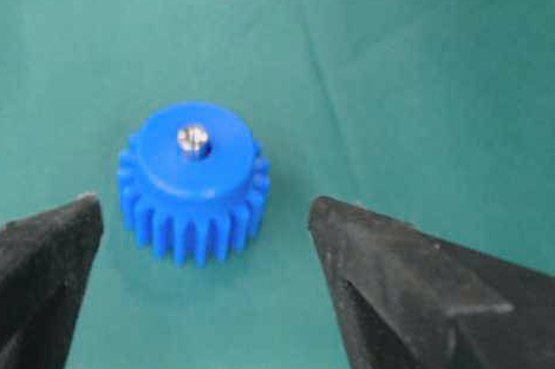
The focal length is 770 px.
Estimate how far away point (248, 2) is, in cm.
42.3
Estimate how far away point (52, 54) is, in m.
0.394
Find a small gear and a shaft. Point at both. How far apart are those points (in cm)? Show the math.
Small gear: pixel (193, 185), depth ≈ 30.1 cm
Shaft: pixel (194, 138), depth ≈ 30.6 cm
Gap across the image ≈ 1.9 cm
Depth gap = 30.6 - 30.1 = 0.5 cm
Total distance = √(gap across the image² + depth gap²) = √(1.9² + 0.5²) = 2.0 cm
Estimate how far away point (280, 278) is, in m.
0.331
